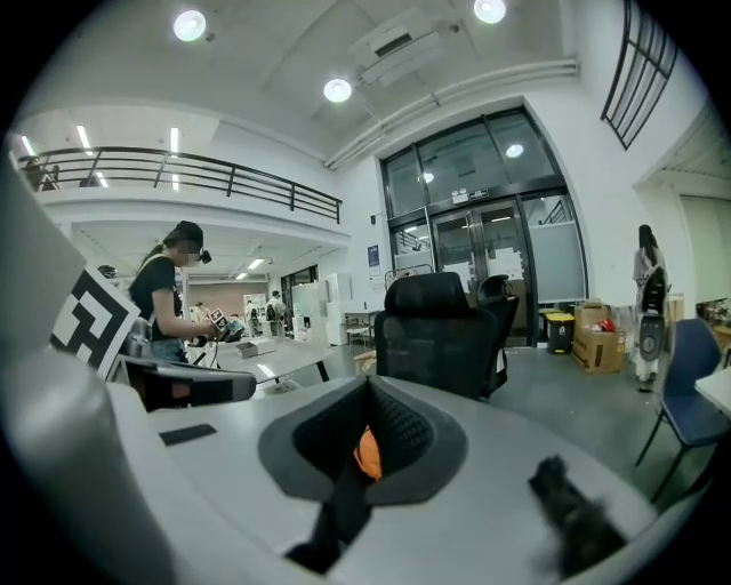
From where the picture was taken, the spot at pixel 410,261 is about 349.5 cm away.
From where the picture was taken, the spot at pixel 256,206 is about 245.0 cm away.
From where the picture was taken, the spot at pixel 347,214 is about 418.0 cm away.
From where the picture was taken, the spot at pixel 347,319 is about 393.7 cm away.
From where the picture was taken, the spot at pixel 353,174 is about 400.0 cm away.
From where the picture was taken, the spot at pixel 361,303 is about 402.1 cm away.
